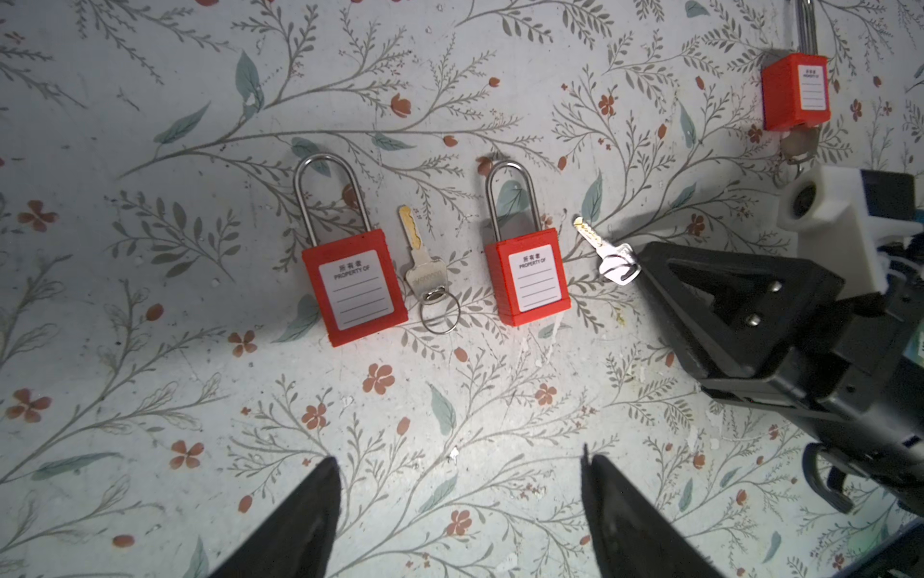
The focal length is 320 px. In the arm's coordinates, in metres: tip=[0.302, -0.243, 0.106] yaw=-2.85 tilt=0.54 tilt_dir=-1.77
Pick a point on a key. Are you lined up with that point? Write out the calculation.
Key: at (608, 253)
Where the gripper would land: (413, 387)
Error right in the picture ≈ 0.130 m
Error up in the picture ≈ 0.074 m
Picture right, in the arm's axes = (cos(yaw), sin(yaw)) = (cos(-2.85), sin(-2.85)) = (-0.958, -0.287)
Picture up, in the arm's axes = (-sin(yaw), cos(yaw)) = (0.287, -0.958)
Move = error right × picture right + error up × picture up = 0.130 × (-0.958, -0.287) + 0.074 × (0.287, -0.958) = (-0.103, -0.108) m
Goal = tip + move = (0.302, -0.243) + (-0.103, -0.108) = (0.199, -0.351) m
Length of the move = √((-0.103)² + (-0.108)²) = 0.149 m
Lined up (within 0.02 m)? 0.149 ≥ 0.02, so no
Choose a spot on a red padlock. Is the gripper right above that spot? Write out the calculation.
Red padlock: at (530, 280)
Where the gripper would land: (413, 387)
Error right in the picture ≈ 0.062 m
Error up in the picture ≈ 0.057 m
Picture right, in the arm's axes = (cos(yaw), sin(yaw)) = (cos(-2.85), sin(-2.85)) = (-0.958, -0.287)
Picture up, in the arm's axes = (-sin(yaw), cos(yaw)) = (0.287, -0.958)
Move = error right × picture right + error up × picture up = 0.062 × (-0.958, -0.287) + 0.057 × (0.287, -0.958) = (-0.043, -0.072) m
Goal = tip + move = (0.302, -0.243) + (-0.043, -0.072) = (0.259, -0.315) m
Length of the move = √((-0.043)² + (-0.072)²) = 0.084 m
Lined up (within 0.02 m)? 0.084 ≥ 0.02, so no
